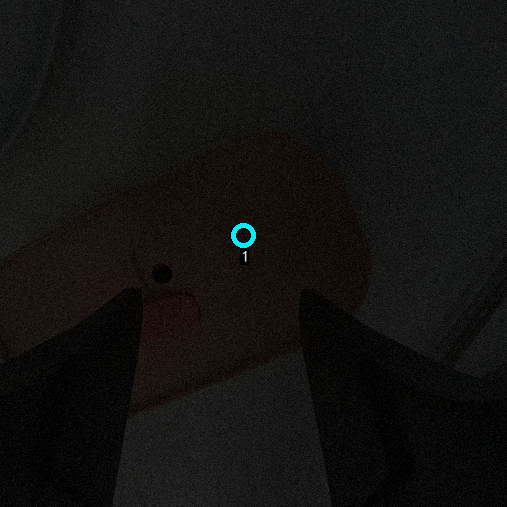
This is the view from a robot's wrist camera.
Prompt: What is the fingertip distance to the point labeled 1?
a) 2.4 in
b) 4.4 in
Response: a)

